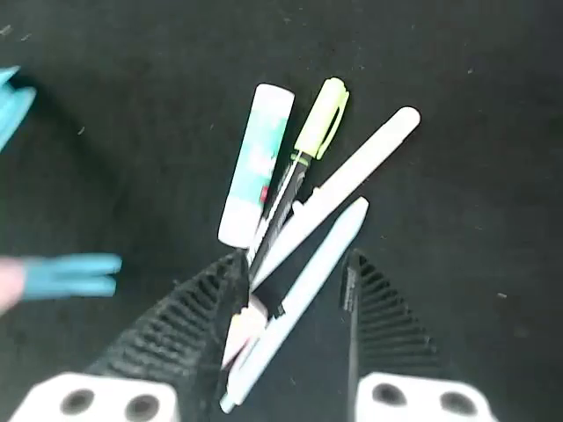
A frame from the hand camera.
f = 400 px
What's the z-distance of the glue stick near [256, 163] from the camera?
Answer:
About 20.6 centimeters.
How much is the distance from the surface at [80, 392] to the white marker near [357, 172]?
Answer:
About 16.2 centimeters.
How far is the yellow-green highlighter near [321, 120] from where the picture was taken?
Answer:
About 20.4 centimeters.
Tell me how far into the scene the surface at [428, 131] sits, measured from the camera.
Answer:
About 20.6 centimeters.
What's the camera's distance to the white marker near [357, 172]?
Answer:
About 20.8 centimeters.
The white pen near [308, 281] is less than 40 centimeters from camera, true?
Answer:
Yes.
